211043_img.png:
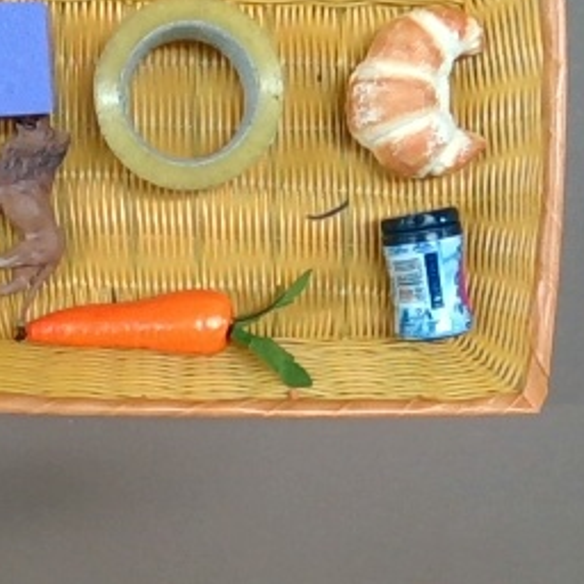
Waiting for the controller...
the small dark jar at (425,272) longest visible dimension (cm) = 7.8
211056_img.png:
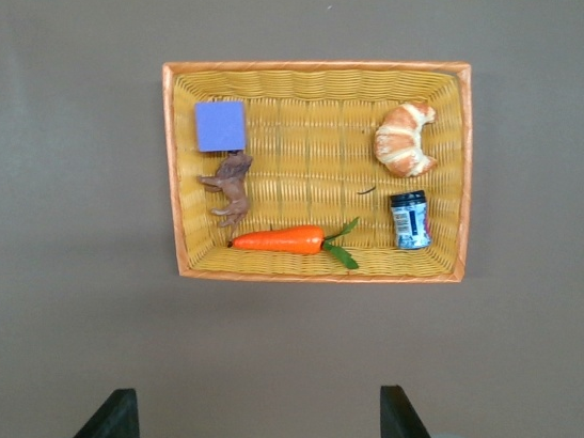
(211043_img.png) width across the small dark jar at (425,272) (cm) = 4.7
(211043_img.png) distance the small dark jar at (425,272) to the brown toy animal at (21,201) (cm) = 24.8
